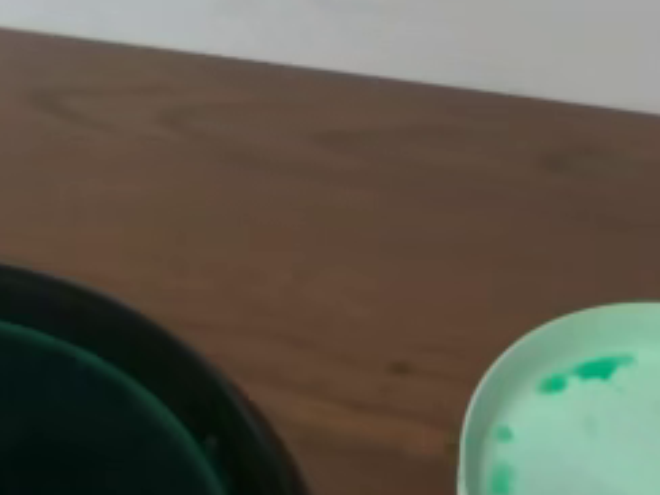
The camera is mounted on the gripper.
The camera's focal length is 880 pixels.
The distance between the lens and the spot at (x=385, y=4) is 58.0 cm.
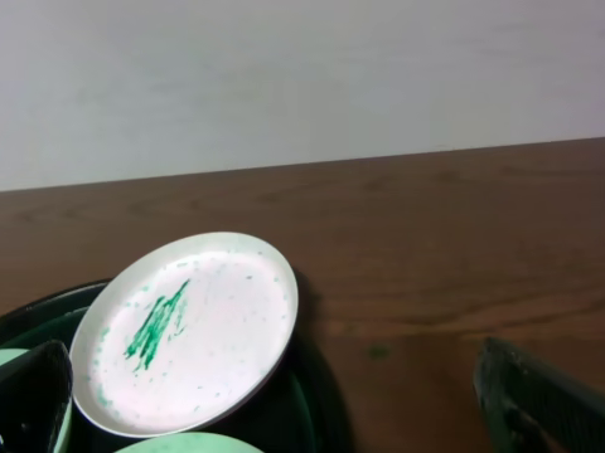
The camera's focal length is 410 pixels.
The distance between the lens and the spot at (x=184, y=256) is 37.0 cm.
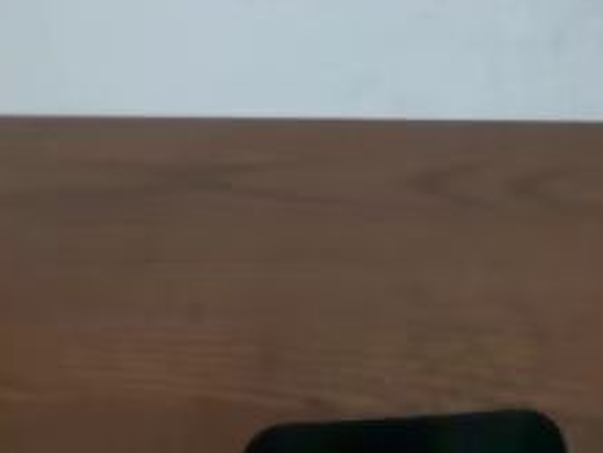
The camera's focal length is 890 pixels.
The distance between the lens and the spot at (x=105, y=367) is 64.6 cm.
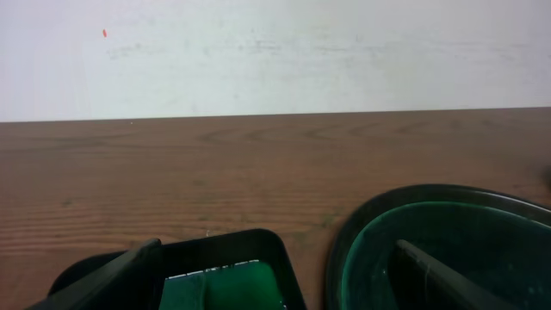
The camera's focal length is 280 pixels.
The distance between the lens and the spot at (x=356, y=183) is 41.3 cm.
